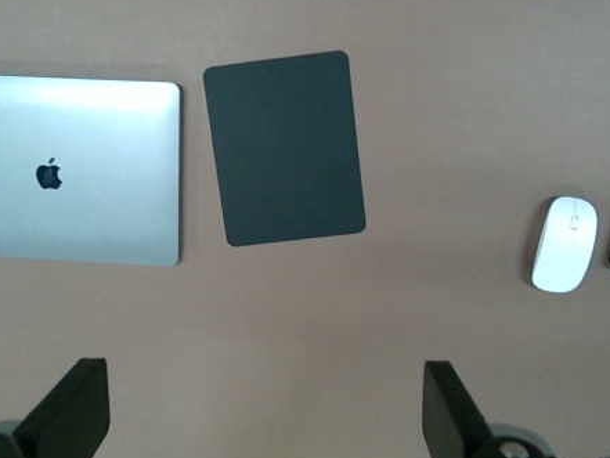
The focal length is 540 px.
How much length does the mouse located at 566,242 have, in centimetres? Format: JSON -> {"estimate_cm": 10.9}
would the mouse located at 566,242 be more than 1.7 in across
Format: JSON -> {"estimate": true}
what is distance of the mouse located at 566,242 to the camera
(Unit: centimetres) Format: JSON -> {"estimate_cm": 59.8}
